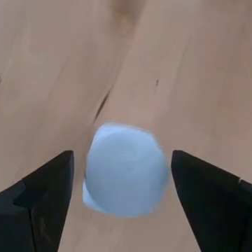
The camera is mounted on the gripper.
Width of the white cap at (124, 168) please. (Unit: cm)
4.0 cm

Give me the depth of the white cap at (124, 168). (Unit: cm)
10.8 cm

